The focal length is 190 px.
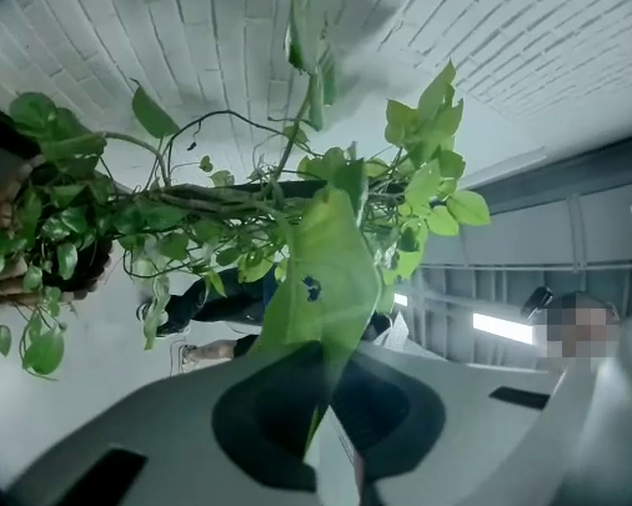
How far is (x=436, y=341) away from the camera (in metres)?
3.088

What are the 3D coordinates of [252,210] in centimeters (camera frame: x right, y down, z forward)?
(-14.8, -9.8, 42.2)

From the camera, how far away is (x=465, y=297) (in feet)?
7.907

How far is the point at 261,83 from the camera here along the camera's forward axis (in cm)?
41.7

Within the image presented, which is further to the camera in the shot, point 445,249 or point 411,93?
point 445,249

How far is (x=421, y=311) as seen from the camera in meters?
3.466

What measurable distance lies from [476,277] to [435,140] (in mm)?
2893

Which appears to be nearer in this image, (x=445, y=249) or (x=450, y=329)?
(x=445, y=249)

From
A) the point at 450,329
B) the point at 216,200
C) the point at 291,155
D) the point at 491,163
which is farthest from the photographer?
the point at 450,329

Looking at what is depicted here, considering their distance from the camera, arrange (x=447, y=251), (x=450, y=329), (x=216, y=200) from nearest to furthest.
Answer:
(x=216, y=200), (x=447, y=251), (x=450, y=329)

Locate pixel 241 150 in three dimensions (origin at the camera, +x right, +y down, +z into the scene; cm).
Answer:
(-34.3, -46.4, 76.0)

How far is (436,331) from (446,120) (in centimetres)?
391.2

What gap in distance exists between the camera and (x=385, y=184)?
505 mm

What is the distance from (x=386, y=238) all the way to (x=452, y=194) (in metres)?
0.378

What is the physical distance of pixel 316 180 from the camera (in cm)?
50.1

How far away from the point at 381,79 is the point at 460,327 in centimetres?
354.4

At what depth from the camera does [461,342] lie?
2.527 metres

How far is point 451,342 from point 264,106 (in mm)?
4001

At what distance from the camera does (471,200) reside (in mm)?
509

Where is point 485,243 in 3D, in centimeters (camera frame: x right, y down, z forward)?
(194.5, -9.2, 171.7)

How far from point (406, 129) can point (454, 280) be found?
3055mm

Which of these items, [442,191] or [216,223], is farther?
[442,191]

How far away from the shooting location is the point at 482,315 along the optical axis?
6.045ft
